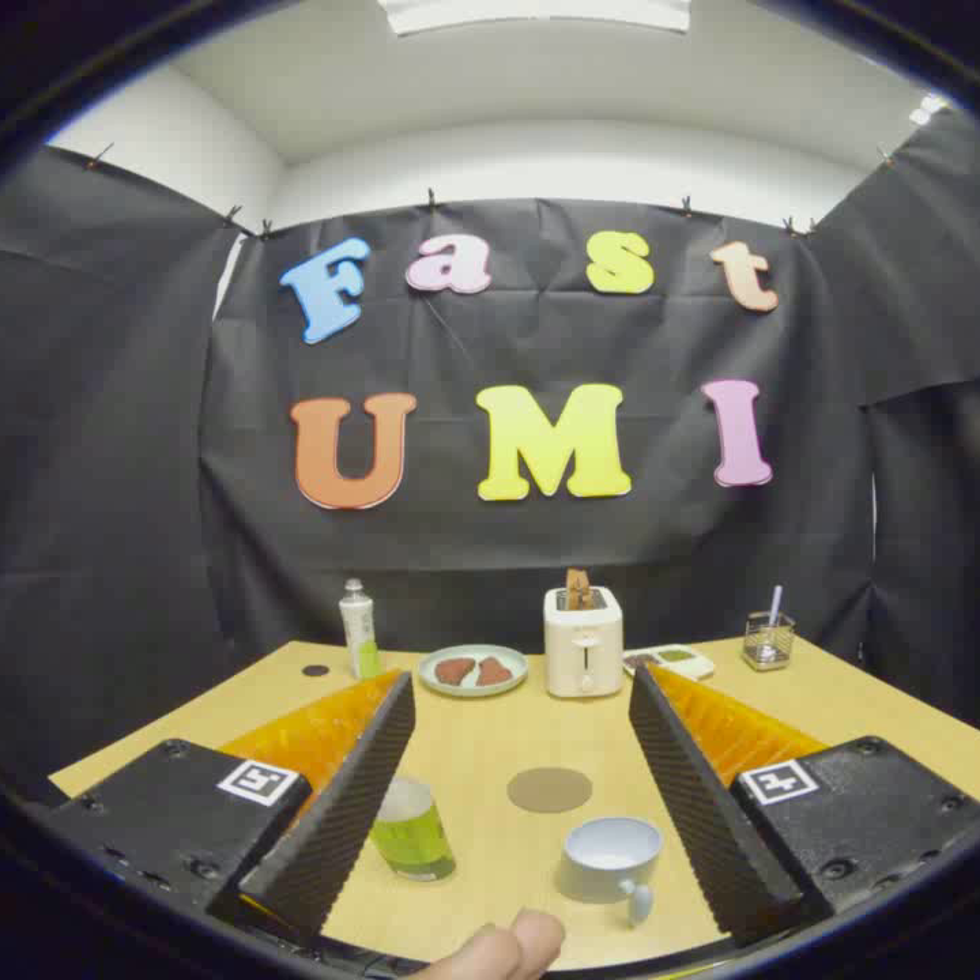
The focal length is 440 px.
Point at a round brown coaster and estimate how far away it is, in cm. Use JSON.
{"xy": [550, 791], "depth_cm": 39.0}
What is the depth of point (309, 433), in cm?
95.2
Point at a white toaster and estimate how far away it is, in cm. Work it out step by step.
Pixel: (587, 634)
Edge pixels: (544, 643), (622, 640)
Apparent size = √((622 - 544)² + (643 - 640)²) = 78 px
Physical size ≈ 12.2 cm
Depth = focal length · physical size / apparent size = 440 · 12.2 / 78 = 68.8 cm
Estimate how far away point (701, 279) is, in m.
1.044
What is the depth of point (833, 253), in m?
0.951
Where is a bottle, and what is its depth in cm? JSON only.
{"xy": [357, 603], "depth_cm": 70.3}
